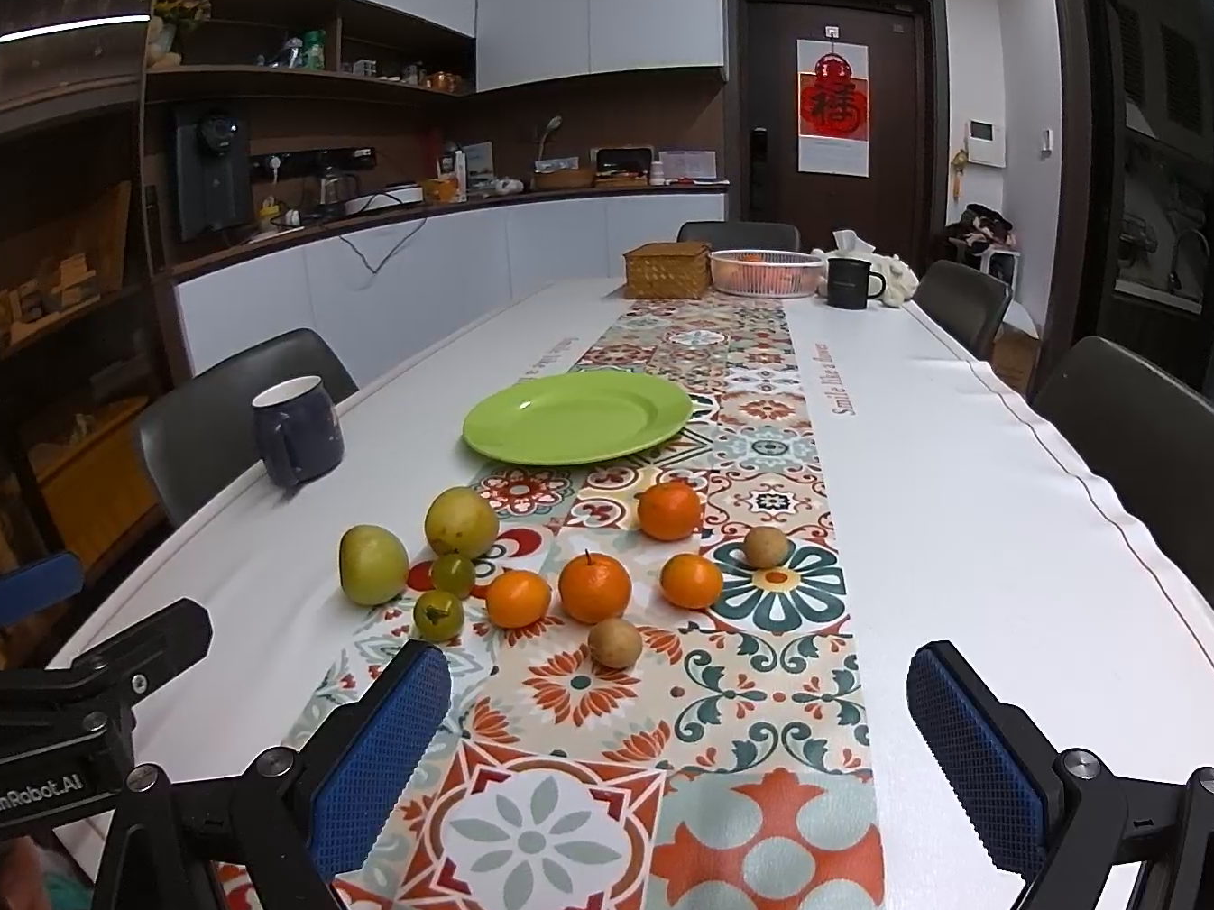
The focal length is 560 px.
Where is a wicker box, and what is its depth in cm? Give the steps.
Position in the image: (658, 271)
Edge pixels: (626, 270), (709, 270)
Size in the image = 709 − 626 = 83 px
True size ≈ 16.8 cm
Depth = focal length × true size ÷ size in the image = 560 × 16.8 ÷ 83 = 113.3 cm
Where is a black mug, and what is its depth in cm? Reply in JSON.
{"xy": [298, 425], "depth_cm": 42.0}
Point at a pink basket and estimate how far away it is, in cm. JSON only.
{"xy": [739, 271], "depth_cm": 108.3}
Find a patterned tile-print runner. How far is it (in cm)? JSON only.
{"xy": [653, 844], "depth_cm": 18.6}
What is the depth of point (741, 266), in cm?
106.8
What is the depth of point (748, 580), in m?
0.331
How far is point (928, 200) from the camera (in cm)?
208.4
